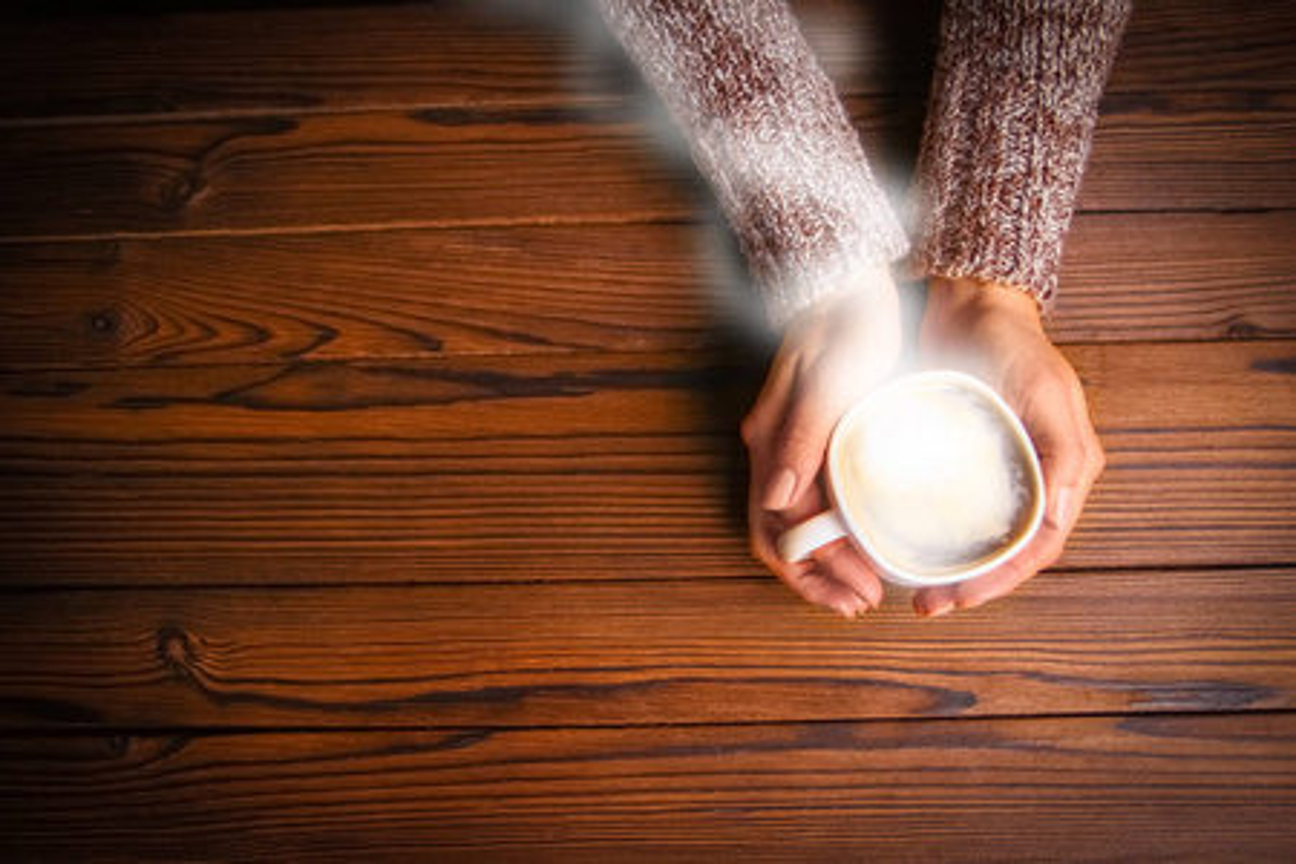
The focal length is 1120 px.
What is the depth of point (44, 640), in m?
0.66
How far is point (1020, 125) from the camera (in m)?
0.58
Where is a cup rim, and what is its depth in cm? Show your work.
Location: (1012, 427)
Edge pixels: (928, 370), (946, 583)
Span in pixels = √((946 - 928)² + (583 - 370)²) = 214 px
Actual span ≈ 9.2 cm
Depth = focal length × actual span / span in pixels = 1120 × 9.2 / 214 = 48.1 cm
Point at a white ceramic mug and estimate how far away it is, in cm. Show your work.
Location: (928, 482)
Edge pixels: (779, 540), (1032, 447)
Span in pixels = √((1032 - 779)² + (540 - 447)²) = 270 px
Actual span ≈ 11.9 cm
Depth = focal length × actual span / span in pixels = 1120 × 11.9 / 270 = 49.4 cm
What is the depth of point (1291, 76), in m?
0.68
